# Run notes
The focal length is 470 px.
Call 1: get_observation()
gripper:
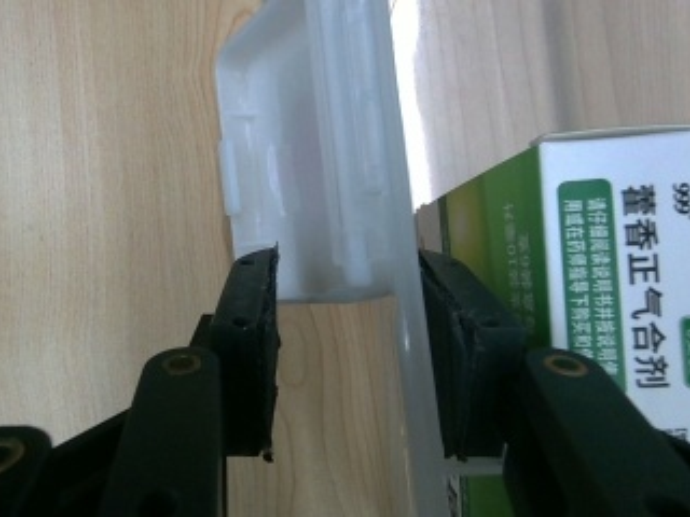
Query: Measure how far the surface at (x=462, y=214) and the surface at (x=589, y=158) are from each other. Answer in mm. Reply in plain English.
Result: approx 29mm
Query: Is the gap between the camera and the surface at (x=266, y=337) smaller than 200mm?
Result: yes
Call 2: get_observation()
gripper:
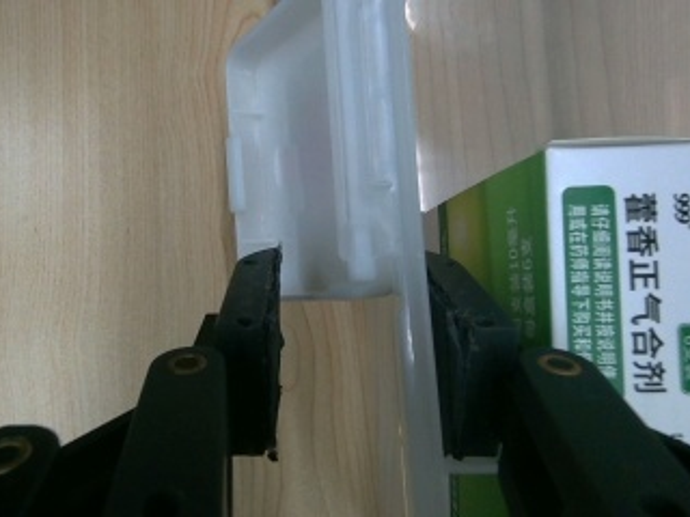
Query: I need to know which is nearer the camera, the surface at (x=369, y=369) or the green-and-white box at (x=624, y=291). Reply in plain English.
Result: Should be the green-and-white box at (x=624, y=291).
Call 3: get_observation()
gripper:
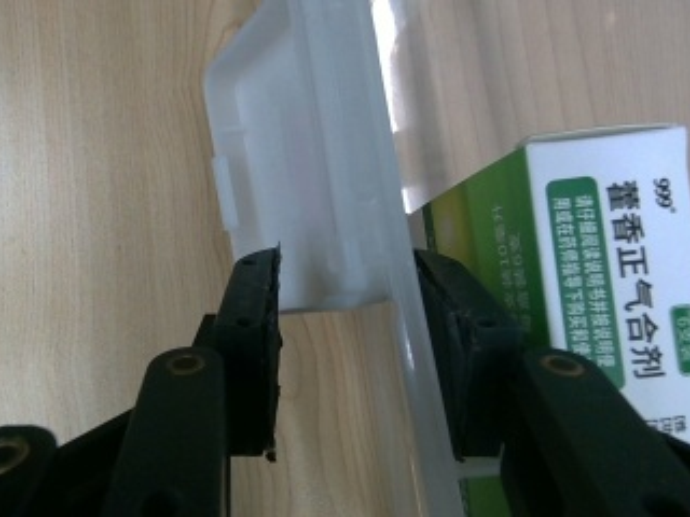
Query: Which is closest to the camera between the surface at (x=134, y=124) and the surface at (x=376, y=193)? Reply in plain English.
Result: The surface at (x=376, y=193) is in front.
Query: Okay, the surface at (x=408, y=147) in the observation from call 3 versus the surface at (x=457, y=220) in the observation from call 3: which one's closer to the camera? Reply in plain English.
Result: The surface at (x=457, y=220) in the observation from call 3, I think.
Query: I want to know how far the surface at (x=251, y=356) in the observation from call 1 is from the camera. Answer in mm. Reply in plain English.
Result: The depth is 74mm.
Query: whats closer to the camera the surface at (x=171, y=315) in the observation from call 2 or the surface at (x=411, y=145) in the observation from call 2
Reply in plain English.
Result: the surface at (x=411, y=145) in the observation from call 2
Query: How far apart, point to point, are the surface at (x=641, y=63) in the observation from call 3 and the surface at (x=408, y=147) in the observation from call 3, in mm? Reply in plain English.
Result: approx 99mm
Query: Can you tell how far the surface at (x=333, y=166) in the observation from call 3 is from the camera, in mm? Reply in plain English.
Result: Maybe 81mm.
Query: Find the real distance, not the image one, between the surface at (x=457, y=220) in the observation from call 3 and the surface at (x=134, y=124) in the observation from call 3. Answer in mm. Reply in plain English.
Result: I'd say 127mm.
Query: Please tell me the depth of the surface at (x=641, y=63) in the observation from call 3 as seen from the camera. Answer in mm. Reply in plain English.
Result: The depth is 194mm.
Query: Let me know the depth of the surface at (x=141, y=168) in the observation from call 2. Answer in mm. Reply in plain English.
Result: Estimated at 170mm.
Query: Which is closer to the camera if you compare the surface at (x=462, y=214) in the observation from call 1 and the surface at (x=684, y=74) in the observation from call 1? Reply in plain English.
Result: Going with the surface at (x=462, y=214) in the observation from call 1.
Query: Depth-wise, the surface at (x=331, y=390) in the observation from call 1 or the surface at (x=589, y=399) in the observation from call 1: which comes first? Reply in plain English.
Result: The surface at (x=589, y=399) in the observation from call 1 is in front.
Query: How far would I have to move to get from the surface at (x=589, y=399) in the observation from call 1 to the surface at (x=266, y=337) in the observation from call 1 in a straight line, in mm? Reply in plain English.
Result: Close to 48mm.
